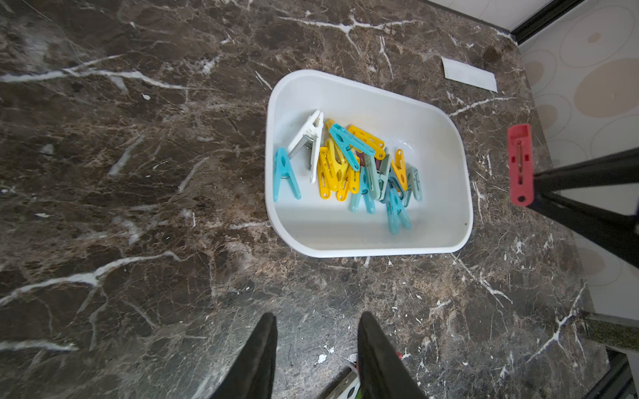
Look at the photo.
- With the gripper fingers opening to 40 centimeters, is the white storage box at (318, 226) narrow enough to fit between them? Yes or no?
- Yes.
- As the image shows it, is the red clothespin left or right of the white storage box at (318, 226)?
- Right.
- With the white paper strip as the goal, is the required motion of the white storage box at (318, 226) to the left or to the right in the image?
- Right.
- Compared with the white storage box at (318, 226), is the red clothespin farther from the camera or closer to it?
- Closer.
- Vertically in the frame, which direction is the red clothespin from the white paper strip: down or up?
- Down.
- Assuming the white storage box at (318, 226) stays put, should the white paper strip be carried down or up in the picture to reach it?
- Down.
